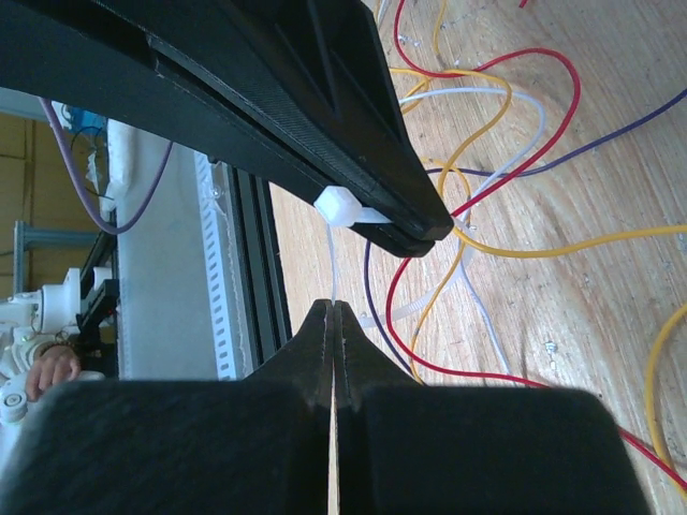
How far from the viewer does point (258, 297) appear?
13.87 inches

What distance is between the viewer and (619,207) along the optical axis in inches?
6.00

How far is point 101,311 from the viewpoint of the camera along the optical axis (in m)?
0.818

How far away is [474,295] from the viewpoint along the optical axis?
7.78 inches

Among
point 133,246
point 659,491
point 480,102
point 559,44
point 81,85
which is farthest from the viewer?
point 133,246

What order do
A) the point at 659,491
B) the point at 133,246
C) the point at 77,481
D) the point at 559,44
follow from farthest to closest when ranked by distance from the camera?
the point at 133,246 → the point at 559,44 → the point at 659,491 → the point at 77,481

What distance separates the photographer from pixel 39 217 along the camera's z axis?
3090 mm

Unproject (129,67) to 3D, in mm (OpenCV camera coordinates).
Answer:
(-50, -44, 95)

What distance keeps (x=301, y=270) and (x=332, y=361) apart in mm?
222

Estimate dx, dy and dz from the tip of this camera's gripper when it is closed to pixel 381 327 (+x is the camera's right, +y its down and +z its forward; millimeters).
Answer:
(26, 21, 93)

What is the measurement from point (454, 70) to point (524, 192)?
0.074 m

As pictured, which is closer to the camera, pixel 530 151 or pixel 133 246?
pixel 530 151

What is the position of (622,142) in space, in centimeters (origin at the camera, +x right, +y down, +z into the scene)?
(10.1, -4.3, 15.3)

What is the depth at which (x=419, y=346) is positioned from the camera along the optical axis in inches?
8.74

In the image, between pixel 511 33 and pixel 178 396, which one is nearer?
pixel 178 396

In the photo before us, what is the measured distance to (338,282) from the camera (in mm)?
275

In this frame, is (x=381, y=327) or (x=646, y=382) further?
(x=381, y=327)

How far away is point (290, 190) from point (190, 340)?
0.404 metres

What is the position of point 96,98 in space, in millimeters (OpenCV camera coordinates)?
(-61, -39, 101)

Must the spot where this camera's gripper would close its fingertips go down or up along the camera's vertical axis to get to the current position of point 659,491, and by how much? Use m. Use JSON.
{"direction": "down", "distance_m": 0.060}

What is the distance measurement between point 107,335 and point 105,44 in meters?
0.971

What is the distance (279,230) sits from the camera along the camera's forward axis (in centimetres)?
33.6

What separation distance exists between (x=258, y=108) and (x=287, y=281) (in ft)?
0.774

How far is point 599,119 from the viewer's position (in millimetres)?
159

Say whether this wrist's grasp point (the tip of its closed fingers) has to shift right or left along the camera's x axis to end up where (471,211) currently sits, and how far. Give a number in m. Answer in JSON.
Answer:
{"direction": "right", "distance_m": 0.065}

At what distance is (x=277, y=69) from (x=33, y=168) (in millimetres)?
4013

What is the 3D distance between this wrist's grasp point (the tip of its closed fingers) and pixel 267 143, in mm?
68
